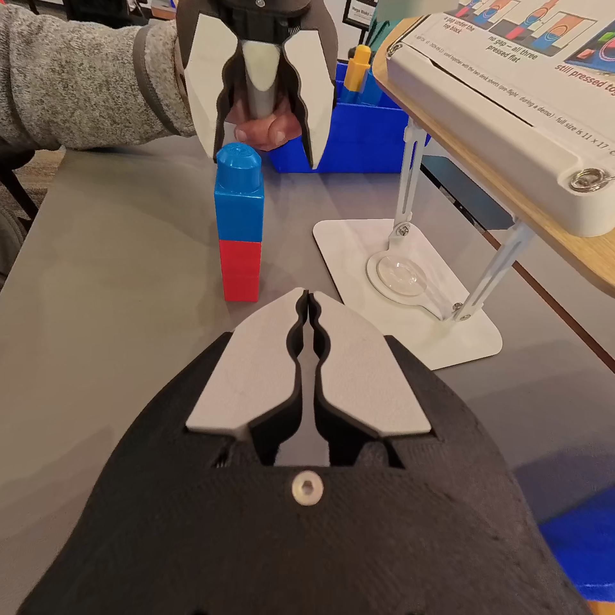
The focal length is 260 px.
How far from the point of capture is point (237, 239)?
0.630 ft

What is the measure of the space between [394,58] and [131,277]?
0.292m

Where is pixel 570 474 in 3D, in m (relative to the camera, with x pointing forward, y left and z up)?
(0.213, -0.217, -0.138)

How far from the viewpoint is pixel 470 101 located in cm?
14.9

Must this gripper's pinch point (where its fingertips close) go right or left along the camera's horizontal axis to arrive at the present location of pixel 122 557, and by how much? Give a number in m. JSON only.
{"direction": "left", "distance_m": 0.030}

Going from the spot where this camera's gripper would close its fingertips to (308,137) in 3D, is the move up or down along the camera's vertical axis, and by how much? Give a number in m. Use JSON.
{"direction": "up", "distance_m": 0.103}

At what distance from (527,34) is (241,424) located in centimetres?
28.0

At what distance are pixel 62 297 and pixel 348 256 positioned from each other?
28.3 cm

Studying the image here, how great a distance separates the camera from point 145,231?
0.282 metres

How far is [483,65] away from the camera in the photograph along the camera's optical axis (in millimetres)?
178

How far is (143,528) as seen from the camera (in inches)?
1.76

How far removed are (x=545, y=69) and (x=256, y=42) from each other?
0.616ft

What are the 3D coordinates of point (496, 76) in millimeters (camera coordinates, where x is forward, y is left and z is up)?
(169, -124, 152)

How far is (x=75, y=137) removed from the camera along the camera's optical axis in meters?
0.309

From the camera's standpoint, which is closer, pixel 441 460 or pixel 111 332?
pixel 441 460

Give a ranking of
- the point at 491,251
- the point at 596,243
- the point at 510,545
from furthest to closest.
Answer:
1. the point at 491,251
2. the point at 596,243
3. the point at 510,545

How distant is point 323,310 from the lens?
11.0 centimetres

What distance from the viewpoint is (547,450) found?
0.727 feet

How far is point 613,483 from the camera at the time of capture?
21.5cm

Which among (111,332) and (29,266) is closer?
(111,332)

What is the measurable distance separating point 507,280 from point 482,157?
268 mm

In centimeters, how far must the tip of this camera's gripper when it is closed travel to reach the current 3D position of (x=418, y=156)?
22.1

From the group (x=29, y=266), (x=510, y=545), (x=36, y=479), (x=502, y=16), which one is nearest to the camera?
(x=510, y=545)

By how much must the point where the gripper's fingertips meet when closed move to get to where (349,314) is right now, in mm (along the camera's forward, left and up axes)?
(-38, -17, -11)

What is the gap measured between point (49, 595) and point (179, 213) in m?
0.332

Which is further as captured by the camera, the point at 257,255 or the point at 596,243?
the point at 257,255

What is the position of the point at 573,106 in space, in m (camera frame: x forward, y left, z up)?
(0.137, -0.142, 0.107)
